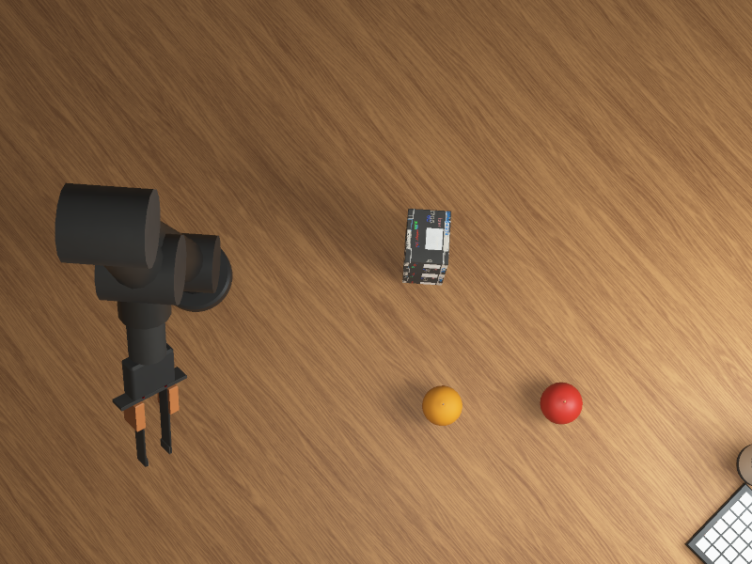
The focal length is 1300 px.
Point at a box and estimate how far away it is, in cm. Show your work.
Position in the image: (426, 246)
Edge pixels: (404, 245), (448, 248)
Size in the image = √((448 - 404)² + (248 - 245)²) = 44 px
True size ≈ 6.2 cm
Distance from the camera = focal length · true size / size in the image = 1300 · 6.2 / 44 = 183.2 cm
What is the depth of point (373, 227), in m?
2.040
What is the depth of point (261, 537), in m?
1.963
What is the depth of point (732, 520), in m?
1.951
